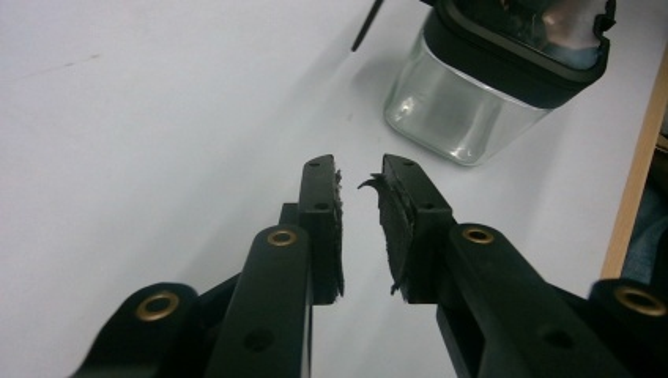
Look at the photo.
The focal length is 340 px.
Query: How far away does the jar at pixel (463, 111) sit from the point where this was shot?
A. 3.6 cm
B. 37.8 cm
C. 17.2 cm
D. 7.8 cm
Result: C
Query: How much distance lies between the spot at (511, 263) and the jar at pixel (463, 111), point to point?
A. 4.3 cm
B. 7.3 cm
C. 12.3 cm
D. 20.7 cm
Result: C
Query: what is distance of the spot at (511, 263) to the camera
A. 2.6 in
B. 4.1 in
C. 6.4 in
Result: A
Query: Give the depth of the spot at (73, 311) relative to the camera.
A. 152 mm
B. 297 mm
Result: A
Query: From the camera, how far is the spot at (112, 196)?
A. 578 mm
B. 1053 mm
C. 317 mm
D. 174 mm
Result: D
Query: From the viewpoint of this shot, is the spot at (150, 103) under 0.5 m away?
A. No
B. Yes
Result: B
